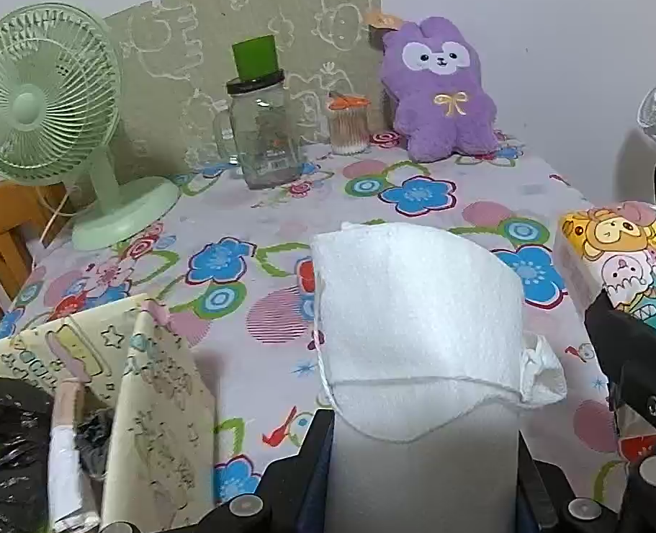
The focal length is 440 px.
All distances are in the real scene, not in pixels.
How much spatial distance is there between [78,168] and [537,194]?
0.527m

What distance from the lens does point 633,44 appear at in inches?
22.64

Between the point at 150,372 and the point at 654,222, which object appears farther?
the point at 150,372

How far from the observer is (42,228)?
2.136ft

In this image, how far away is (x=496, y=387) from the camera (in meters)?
0.084

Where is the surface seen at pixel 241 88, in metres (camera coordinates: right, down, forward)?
(-0.107, -0.207, 0.486)

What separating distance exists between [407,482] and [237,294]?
31.7 centimetres

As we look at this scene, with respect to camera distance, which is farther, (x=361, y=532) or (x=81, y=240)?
(x=81, y=240)

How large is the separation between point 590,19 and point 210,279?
69.5cm

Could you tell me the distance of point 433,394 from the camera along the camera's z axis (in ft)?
0.279

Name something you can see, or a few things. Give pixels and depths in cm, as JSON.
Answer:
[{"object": "white paper roll", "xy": [421, 352], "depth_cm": 8.9}, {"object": "fabric bin", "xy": [162, 382], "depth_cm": 20.5}]

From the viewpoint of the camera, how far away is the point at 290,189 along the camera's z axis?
54.0 cm

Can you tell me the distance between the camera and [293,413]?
267 millimetres

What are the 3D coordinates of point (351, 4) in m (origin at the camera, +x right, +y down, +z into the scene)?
(0.017, -0.378, 0.560)

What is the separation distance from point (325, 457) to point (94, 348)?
199 millimetres

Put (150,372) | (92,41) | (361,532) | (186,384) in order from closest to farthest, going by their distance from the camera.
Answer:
1. (361,532)
2. (150,372)
3. (186,384)
4. (92,41)

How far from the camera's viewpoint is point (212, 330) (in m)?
0.348

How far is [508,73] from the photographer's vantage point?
620 mm
